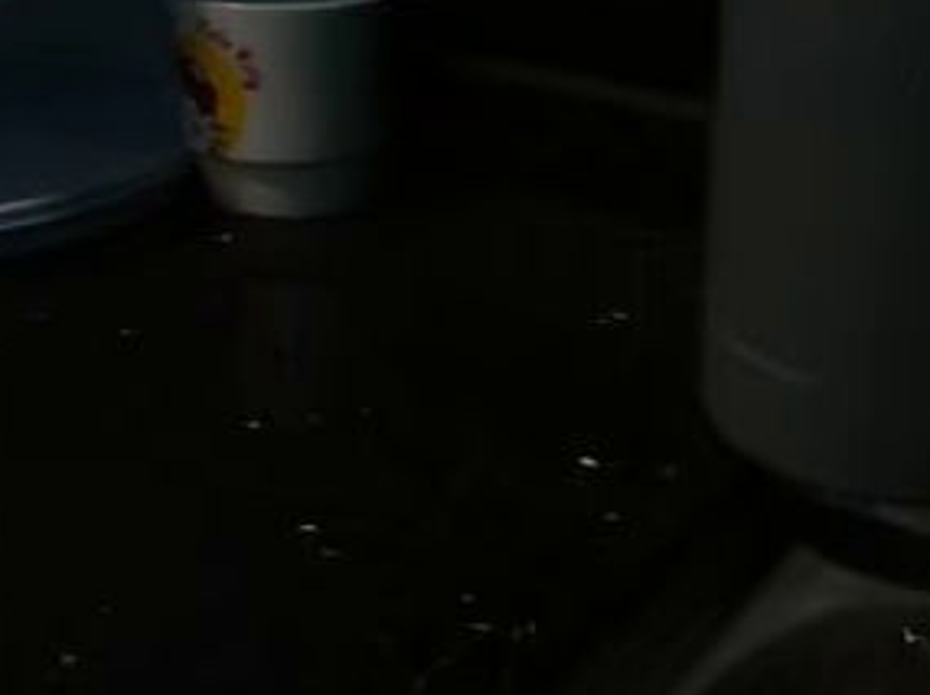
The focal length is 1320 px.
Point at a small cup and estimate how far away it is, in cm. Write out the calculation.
Location: (275, 44)
Opposite edges: (187, 92), (380, 92)
Apparent span = 380 - 187 = 193 px
Real span ~ 7.0 cm
Distance = focal length * real span / apparent span = 1320 * 7.0 / 193 = 47.9 cm
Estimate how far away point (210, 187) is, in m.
0.509
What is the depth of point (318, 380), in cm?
39.2
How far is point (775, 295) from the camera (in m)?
0.331
